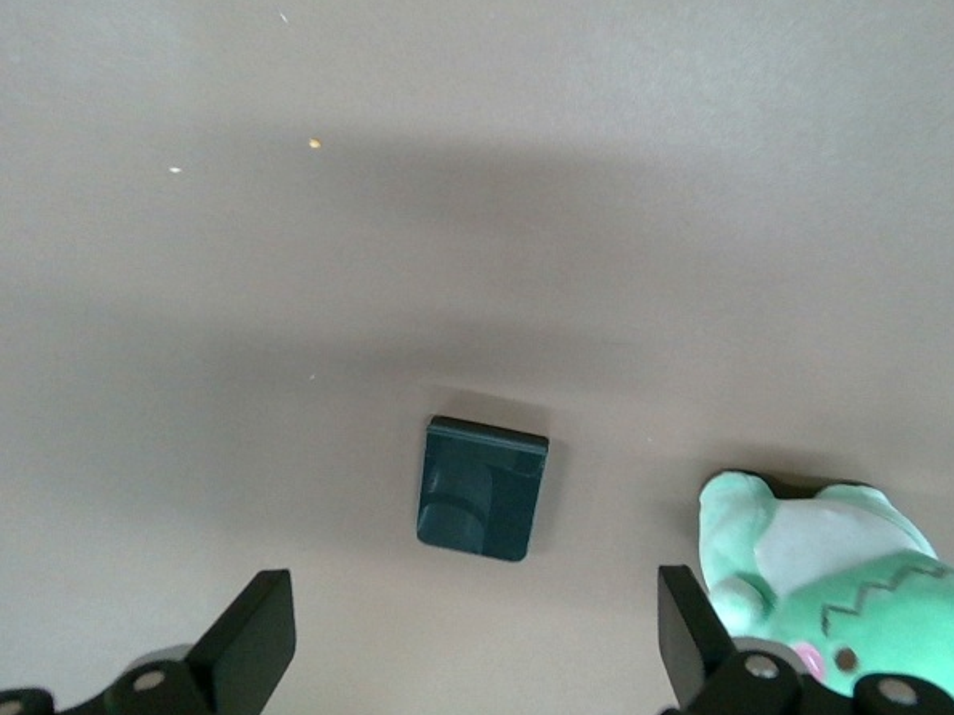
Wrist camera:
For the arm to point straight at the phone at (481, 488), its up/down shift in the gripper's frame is 5 cm down.
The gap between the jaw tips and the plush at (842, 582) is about 16 cm.
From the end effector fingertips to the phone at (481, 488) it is 21 cm.
